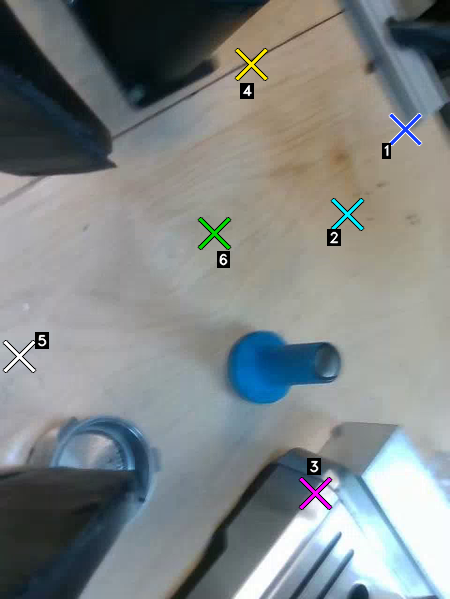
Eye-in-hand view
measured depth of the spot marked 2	47.3 centimeters
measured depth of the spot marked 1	52.8 centimeters
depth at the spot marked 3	34.8 centimeters
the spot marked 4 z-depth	44.1 centimeters
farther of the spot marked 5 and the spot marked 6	The spot marked 6
